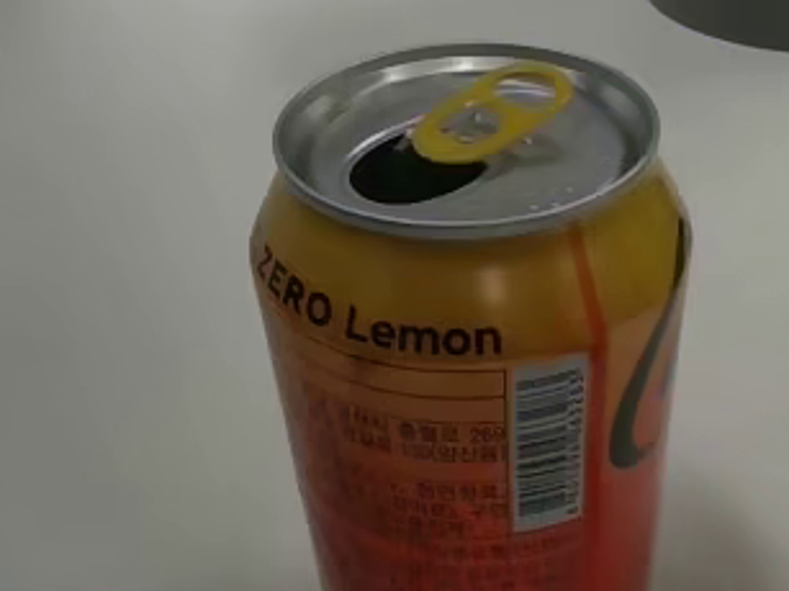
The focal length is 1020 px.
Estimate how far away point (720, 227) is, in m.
0.35
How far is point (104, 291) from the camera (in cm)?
31.5
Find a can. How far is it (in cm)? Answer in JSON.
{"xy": [474, 322], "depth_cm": 12.7}
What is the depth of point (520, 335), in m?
0.13
